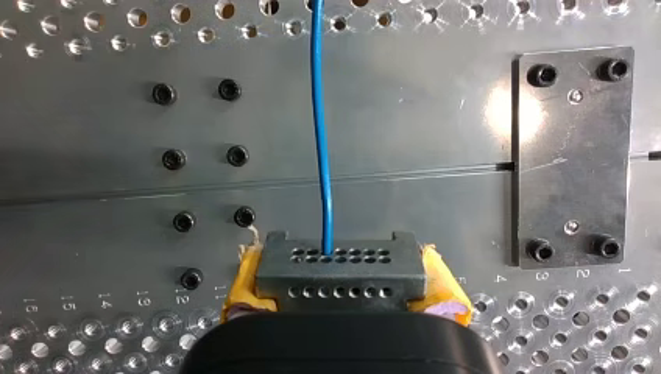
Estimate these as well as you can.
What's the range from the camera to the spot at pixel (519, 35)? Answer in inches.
~8.2 in

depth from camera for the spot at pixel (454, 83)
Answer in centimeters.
~21.4 cm

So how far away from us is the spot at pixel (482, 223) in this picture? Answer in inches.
~9.0 in

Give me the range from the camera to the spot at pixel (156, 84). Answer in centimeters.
~21.8 cm

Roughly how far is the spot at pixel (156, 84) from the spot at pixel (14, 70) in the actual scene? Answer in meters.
~0.067 m

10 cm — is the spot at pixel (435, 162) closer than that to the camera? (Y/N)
N

